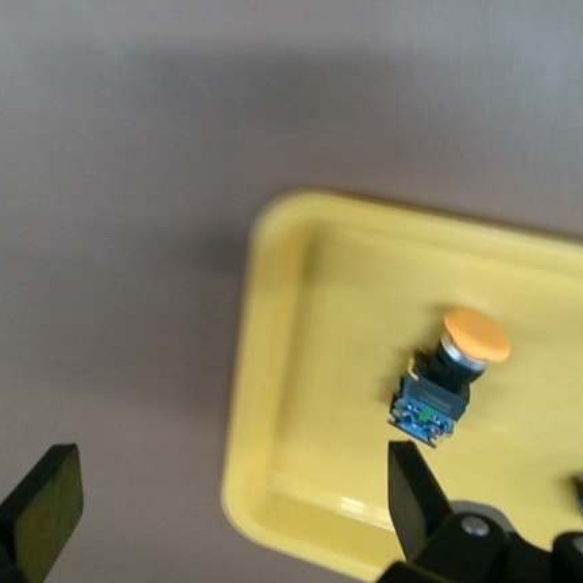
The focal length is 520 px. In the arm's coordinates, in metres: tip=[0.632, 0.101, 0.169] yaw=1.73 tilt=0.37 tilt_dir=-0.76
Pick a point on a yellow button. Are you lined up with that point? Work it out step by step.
Yellow button: pixel (477, 336)
Where the gripper would land: (332, 269)
Error right in the picture ≈ 0.085 m
Error up in the picture ≈ -0.027 m
Picture right, in the arm's axes = (cos(yaw), sin(yaw)) = (cos(1.73), sin(1.73)) = (-0.159, 0.987)
Picture up, in the arm's axes = (-sin(yaw), cos(yaw)) = (-0.987, -0.159)
Move = error right · picture right + error up · picture up = 0.085 · (-0.159, 0.987) + (-0.027) · (-0.987, -0.159) = (0.013, 0.088) m
Goal = tip + move = (0.632, 0.101) + (0.013, 0.088) = (0.645, 0.189) m
Length of the move = √(0.013² + 0.088²) = 0.089 m
Lined up (within 0.02 m)? 0.089 ≥ 0.02, so no
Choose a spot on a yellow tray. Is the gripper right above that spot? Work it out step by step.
Yellow tray: pixel (354, 280)
Where the gripper would land: (332, 269)
Error right in the picture ≈ 0.013 m
Error up in the picture ≈ -0.006 m
Picture right, in the arm's axes = (cos(yaw), sin(yaw)) = (cos(1.73), sin(1.73)) = (-0.159, 0.987)
Picture up, in the arm's axes = (-sin(yaw), cos(yaw)) = (-0.987, -0.159)
Move = error right · picture right + error up · picture up = 0.013 · (-0.159, 0.987) + (-0.006) · (-0.987, -0.159) = (0.004, 0.014) m
Goal = tip + move = (0.632, 0.101) + (0.004, 0.014) = (0.636, 0.115) m
Length of the move = √(0.004² + 0.014²) = 0.015 m
Lined up (within 0.02 m)? 0.015 < 0.02, so yes
